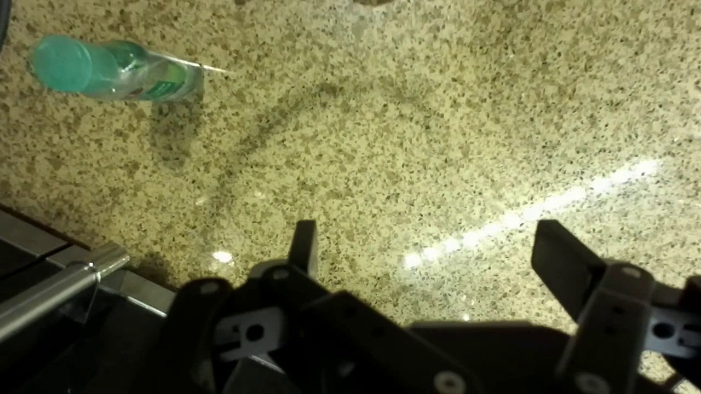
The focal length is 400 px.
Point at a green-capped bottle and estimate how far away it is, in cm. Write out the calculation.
Position in the image: (121, 68)
Edges: (114, 99), (119, 40)
Size in the image = sqrt((119 - 114)**2 + (99 - 40)**2) = 59 px
Real size ~ 2.8 cm
Depth = focal length * real size / size in the image = 400 * 2.8 / 59 = 19.0 cm
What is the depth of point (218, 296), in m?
0.104
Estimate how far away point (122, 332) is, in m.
0.246
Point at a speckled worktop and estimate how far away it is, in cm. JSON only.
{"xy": [383, 153], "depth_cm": 28.7}
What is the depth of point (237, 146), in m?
0.290
